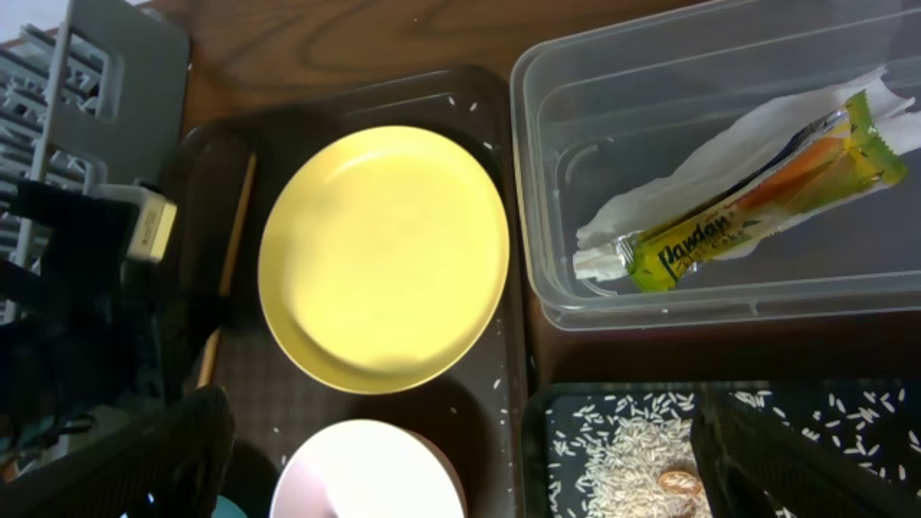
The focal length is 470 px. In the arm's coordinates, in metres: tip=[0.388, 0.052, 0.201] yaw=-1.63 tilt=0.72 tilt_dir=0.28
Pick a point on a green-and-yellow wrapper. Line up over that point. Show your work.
Green-and-yellow wrapper: at (836, 160)
Going straight down, the gripper lands at: (553, 391)
Error right in the picture ≈ 0.148 m
Error up in the picture ≈ 0.112 m
Picture right, in the arm's axes = (cos(yaw), sin(yaw)) = (cos(-1.63), sin(-1.63)) = (-0.059, -0.998)
Picture up, in the arm's axes = (-sin(yaw), cos(yaw)) = (0.998, -0.059)
Move = error right × picture right + error up × picture up = 0.148 × (-0.059, -0.998) + 0.112 × (0.998, -0.059) = (0.103, -0.154) m
New position = tip + move = (0.388, 0.052) + (0.103, -0.154) = (0.491, -0.102) m
Length of the move = √(0.103² + (-0.154)²) = 0.185 m
Lined up already (within 0.02 m)? 0.185 ≥ 0.02, so no
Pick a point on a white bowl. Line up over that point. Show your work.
White bowl: at (366, 472)
Going straight down, the gripper lands at: (553, 391)
Error right in the picture ≈ -0.122 m
Error up in the picture ≈ -0.052 m
Picture right, in the arm's axes = (cos(yaw), sin(yaw)) = (cos(-1.63), sin(-1.63)) = (-0.059, -0.998)
Picture up, in the arm's axes = (-sin(yaw), cos(yaw)) = (0.998, -0.059)
Move = error right × picture right + error up × picture up = -0.122 × (-0.059, -0.998) + (-0.052) × (0.998, -0.059) = (-0.045, 0.125) m
New position = tip + move = (0.388, 0.052) + (-0.045, 0.125) = (0.343, 0.177) m
Length of the move = √((-0.045)² + 0.125²) = 0.133 m
Lined up already (within 0.02 m)? 0.133 ≥ 0.02, so no
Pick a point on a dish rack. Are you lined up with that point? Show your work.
Dish rack: at (94, 91)
Going straight down, the gripper lands at: (553, 391)
Error right in the picture ≈ -0.334 m
Error up in the picture ≈ 0.223 m
Picture right, in the arm's axes = (cos(yaw), sin(yaw)) = (cos(-1.63), sin(-1.63)) = (-0.059, -0.998)
Picture up, in the arm's axes = (-sin(yaw), cos(yaw)) = (0.998, -0.059)
Move = error right × picture right + error up × picture up = -0.334 × (-0.059, -0.998) + 0.223 × (0.998, -0.059) = (0.242, 0.320) m
New position = tip + move = (0.388, 0.052) + (0.242, 0.320) = (0.630, 0.372) m
Length of the move = √(0.242² + 0.320²) = 0.401 m
Lined up (within 0.02 m)? 0.401 ≥ 0.02, so no
